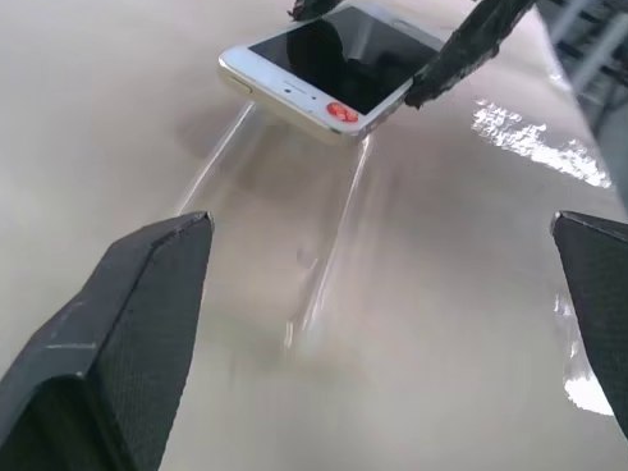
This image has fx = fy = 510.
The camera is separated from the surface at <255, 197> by 19 centimeters.
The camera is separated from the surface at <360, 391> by 14 centimeters.
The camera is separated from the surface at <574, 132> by 31 centimeters.
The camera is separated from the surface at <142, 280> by 7 centimeters.
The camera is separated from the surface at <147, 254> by 7 centimeters.
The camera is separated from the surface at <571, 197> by 26 centimeters.
